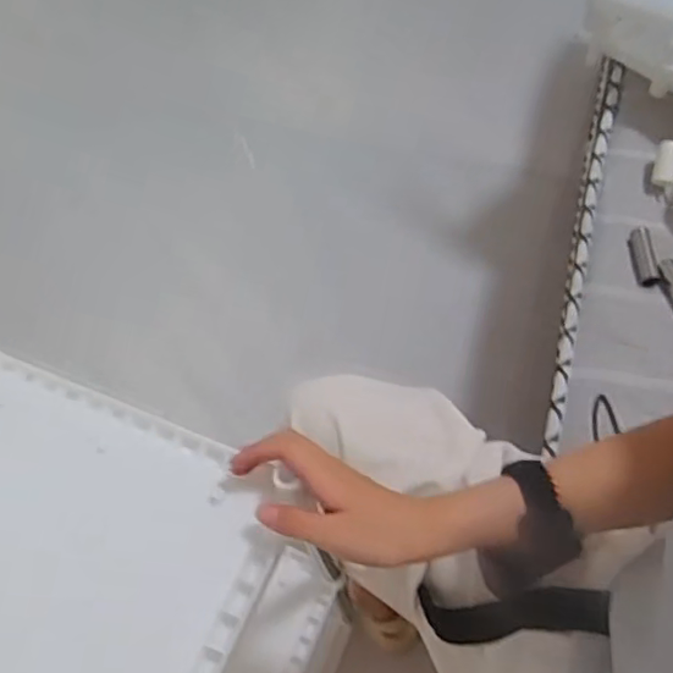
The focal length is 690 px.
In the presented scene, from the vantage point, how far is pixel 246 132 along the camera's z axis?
1562mm

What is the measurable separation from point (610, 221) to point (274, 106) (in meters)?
0.881

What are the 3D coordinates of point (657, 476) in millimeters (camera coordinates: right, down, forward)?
(204, 89, 433)

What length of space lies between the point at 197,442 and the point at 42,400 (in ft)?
0.562

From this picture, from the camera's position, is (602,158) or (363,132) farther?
(363,132)

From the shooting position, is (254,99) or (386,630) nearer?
(386,630)

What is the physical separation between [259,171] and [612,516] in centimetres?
131.2

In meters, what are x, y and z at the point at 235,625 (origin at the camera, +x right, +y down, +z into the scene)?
(-0.063, 0.180, 0.431)

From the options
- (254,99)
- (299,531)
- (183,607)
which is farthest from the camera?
(254,99)

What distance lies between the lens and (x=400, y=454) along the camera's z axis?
0.649 m

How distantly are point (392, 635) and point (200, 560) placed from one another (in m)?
0.441

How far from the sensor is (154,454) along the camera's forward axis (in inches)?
24.73

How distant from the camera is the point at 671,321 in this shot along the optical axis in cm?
79.2

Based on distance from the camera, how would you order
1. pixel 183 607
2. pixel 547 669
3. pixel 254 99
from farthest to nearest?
pixel 254 99
pixel 183 607
pixel 547 669

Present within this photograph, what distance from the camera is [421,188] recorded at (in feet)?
5.153

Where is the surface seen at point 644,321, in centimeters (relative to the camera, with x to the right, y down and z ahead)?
(36.0, -1.7, 79.7)

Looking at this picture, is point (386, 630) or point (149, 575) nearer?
point (149, 575)

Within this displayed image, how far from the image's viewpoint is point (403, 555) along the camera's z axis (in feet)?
1.388

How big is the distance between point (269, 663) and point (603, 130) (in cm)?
80.7

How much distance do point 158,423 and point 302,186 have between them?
1.181m

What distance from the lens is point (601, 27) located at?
0.936 metres

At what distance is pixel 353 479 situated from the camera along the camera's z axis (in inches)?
17.49

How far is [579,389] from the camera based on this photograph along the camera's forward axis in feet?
2.483
